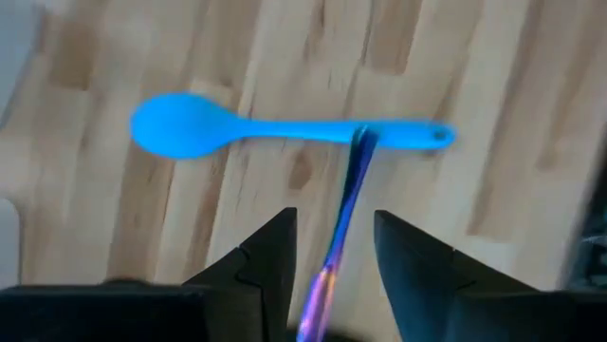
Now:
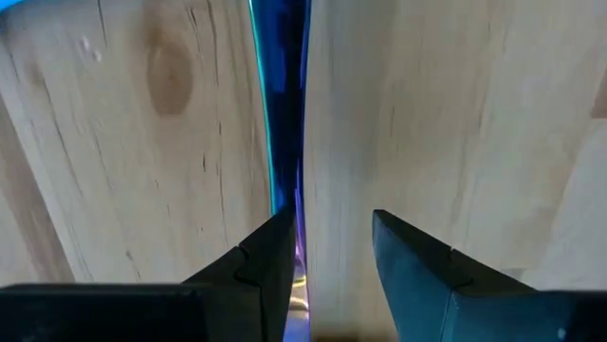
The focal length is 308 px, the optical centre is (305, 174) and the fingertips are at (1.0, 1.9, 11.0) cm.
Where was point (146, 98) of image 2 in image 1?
[287, 180]
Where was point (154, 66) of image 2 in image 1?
[295, 169]
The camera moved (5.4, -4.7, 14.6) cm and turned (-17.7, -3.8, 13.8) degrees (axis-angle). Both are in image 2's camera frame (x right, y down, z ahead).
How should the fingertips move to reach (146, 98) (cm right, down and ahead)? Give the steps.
In image 1: (287, 180)
Lens distortion: small
Corrected for the turn = (287, 180) rotated by (17.7, 3.8, -13.8) degrees = (297, 85)
Shift in x = 297 - 146 = 151 px
Pixels from centre = 297 - 305 = -8 px
Depth = (focal length × move right - pixels from centre × move ahead) / shift = (308 × 5.4 - (-8) × 14.6) / 151 = (1663.2 - (-116.8)) / 151 = 1780 / 151 = 11.8 cm
Right of the camera = (x - centre x) × depth / focal length = (146 - 305) × 11.8 / 308 = -6.1 cm
Down from the camera = (y - centre y) × depth / focal length = (98 - 174) × 11.8 / 308 = -2.9 cm
From the fingertips = (right, down, depth) - fingertips = (-6.1, -2.9, 11.8) - (1.0, 1.9, 11.0) = (-7.1, -4.8, 0.8) cm
Between the fingers? no
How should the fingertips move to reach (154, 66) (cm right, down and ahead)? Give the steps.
In image 1: (295, 169)
Lens distortion: small
Corrected for the turn = (295, 169) rotated by (17.7, 3.8, -13.8) degrees = (303, 71)
Shift in x = 303 - 154 = 149 px
Pixels from centre = 303 - 305 = -2 px
Depth = (focal length × move right - pixels from centre × move ahead) / shift = (308 × 5.4 - (-2) × 14.6) / 149 = (1663.2 - (-29.2)) / 149 = 1692.4 / 149 = 11.4 cm
Right of the camera = (x - centre x) × depth / focal length = (154 - 305) × 11.4 / 308 = -5.6 cm
Down from the camera = (y - centre y) × depth / focal length = (66 - 174) × 11.4 / 308 = -4.0 cm
From the fingertips = (right, down, depth) - fingertips = (-5.6, -4.0, 11.4) - (1.0, 1.9, 11.0) = (-6.6, -5.9, 0.4) cm
Between the fingers? no
